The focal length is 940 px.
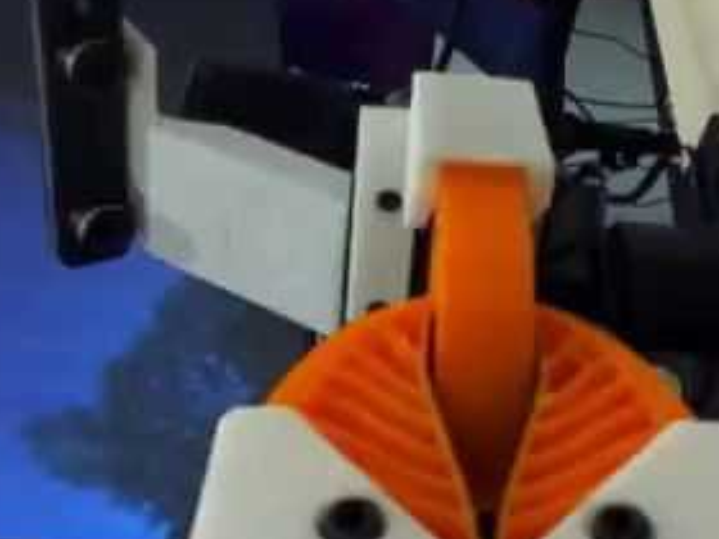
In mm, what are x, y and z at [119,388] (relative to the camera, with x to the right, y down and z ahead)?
(-614, 310, 2520)

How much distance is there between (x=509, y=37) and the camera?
0.946 metres

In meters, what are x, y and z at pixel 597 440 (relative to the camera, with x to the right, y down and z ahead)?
(0.041, 0.029, 0.158)

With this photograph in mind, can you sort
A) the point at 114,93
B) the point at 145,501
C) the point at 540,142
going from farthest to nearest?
the point at 145,501
the point at 114,93
the point at 540,142

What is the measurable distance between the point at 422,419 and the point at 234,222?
0.184 meters

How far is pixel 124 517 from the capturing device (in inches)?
92.94

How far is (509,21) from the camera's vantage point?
0.930 metres

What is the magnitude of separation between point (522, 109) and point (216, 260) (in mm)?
147

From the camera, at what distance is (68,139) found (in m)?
0.342

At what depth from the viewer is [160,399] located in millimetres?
2512

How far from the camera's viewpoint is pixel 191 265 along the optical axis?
351 mm

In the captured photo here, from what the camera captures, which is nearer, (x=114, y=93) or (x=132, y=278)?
(x=114, y=93)

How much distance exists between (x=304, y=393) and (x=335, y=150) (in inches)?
8.38

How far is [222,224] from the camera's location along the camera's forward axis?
0.338m

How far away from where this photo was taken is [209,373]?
2551 millimetres

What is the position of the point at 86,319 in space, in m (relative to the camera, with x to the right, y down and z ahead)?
(-0.722, 0.134, 2.609)

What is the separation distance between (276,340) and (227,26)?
1279mm

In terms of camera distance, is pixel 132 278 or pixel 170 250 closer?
pixel 170 250

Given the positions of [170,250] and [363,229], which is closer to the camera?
[363,229]

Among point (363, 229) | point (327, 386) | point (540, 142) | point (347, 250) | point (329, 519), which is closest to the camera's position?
point (329, 519)

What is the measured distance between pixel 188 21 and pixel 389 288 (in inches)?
126.55

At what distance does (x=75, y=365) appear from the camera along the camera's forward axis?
2546 mm
